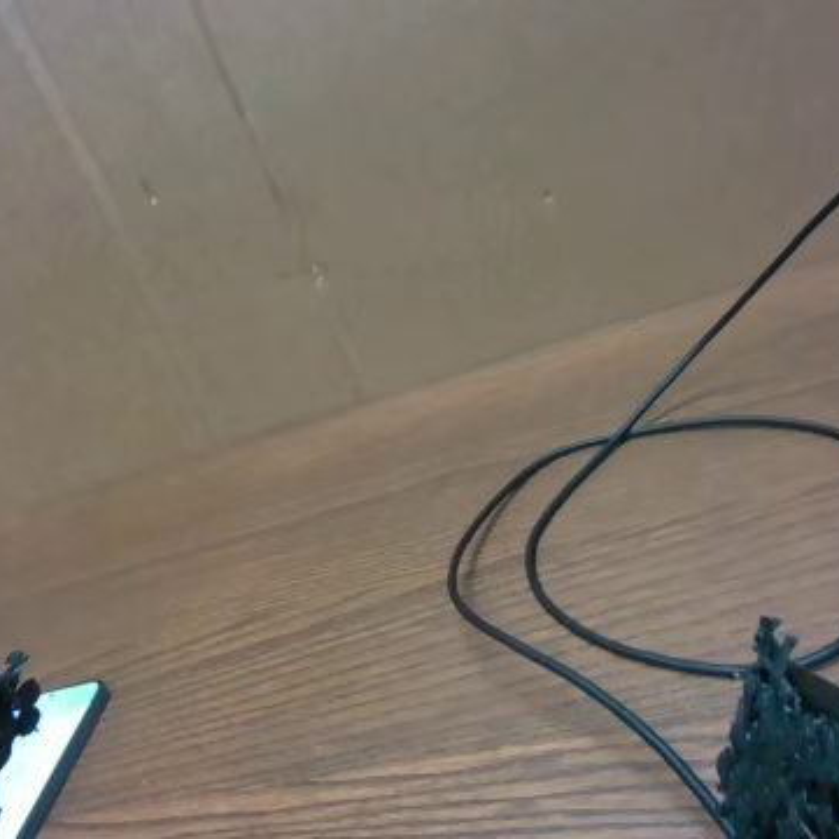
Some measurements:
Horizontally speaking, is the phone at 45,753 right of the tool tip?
No
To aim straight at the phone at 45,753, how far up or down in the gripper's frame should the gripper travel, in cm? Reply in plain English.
About 25.7 cm down.
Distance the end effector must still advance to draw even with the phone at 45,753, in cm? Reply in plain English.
Estimated 21.5 cm.
